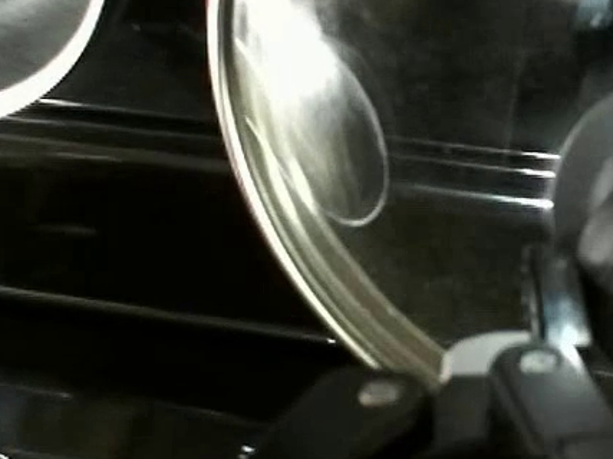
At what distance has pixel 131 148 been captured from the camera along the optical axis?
1.665ft

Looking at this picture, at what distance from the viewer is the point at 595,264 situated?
15.3 cm

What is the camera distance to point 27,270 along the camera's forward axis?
480 mm

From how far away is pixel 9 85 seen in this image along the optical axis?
0.425m

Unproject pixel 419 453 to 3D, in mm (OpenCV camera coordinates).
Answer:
(12, 25, 115)

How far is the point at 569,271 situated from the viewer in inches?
6.01

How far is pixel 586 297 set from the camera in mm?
155

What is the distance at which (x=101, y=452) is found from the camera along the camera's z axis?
382mm

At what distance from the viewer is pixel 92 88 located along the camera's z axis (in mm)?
511

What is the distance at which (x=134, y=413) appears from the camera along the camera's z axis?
39.1 cm
